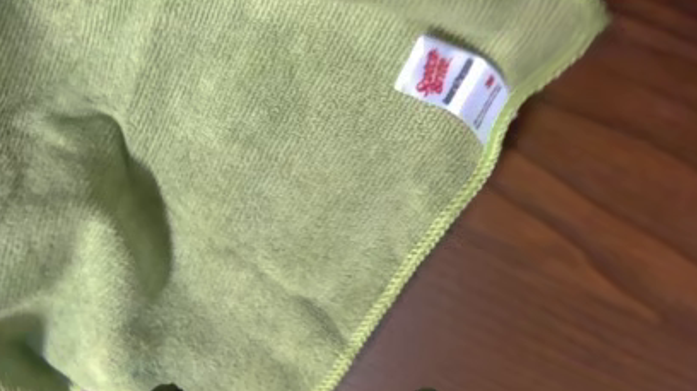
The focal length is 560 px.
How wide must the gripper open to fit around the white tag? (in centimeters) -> 1.9 centimeters
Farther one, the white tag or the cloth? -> the cloth
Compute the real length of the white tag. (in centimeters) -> 3.4 centimeters
